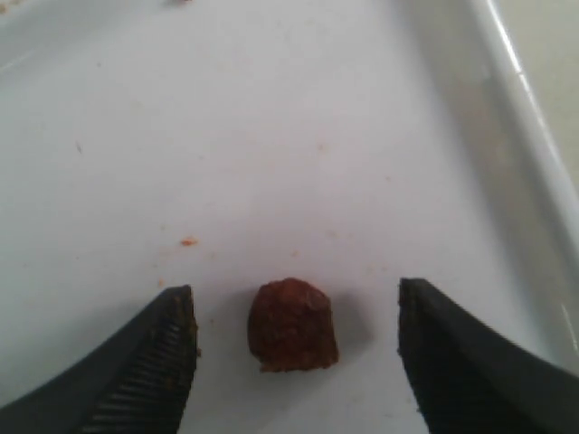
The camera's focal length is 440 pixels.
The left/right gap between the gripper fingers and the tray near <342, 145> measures 14 mm right.
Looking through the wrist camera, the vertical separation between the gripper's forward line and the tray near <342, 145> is 40 mm up.
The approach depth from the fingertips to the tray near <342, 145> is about 27 mm.
